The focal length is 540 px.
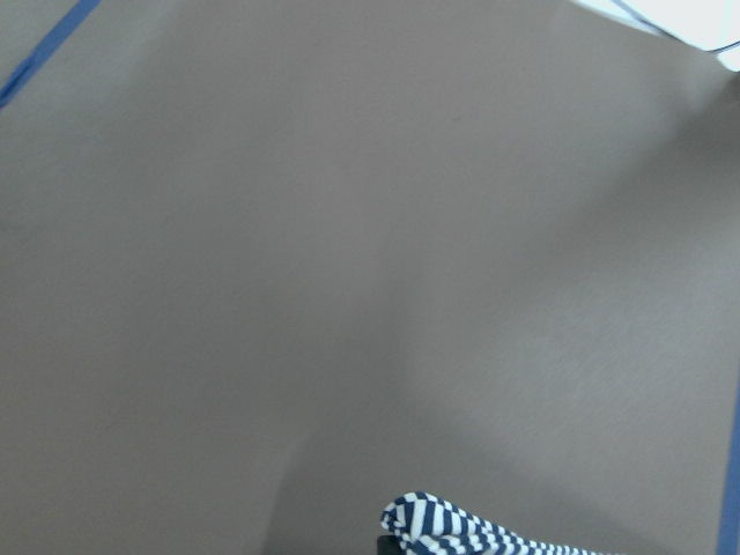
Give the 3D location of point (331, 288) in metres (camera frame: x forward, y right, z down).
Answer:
(0.249, -0.018, 0.004)

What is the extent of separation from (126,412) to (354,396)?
94 mm

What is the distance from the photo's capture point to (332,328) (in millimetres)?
242

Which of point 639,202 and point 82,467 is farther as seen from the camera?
point 639,202

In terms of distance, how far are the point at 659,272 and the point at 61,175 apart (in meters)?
0.297

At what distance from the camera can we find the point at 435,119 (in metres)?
0.290

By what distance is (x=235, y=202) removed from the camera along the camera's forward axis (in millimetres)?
257

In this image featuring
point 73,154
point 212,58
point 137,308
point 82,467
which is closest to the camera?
point 82,467

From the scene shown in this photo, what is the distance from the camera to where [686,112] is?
31.6cm

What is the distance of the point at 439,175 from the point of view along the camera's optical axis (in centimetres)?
27.8

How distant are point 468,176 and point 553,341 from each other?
94 millimetres

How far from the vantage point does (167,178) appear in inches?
10.10

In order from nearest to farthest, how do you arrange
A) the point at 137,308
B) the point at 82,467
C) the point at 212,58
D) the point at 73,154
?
the point at 82,467, the point at 137,308, the point at 73,154, the point at 212,58

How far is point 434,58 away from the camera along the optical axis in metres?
0.304

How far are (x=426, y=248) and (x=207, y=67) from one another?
0.149 metres

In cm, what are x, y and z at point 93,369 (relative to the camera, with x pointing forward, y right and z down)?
(22.3, -11.5, 3.7)

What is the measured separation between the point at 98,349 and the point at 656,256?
0.889ft

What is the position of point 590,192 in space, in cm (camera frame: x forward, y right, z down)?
(28.7, 11.7, -4.7)

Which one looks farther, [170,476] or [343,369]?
[343,369]

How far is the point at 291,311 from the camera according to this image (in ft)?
0.796

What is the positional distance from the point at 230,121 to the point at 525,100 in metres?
0.162

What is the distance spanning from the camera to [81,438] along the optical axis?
0.213 meters

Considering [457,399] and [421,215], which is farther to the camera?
[421,215]
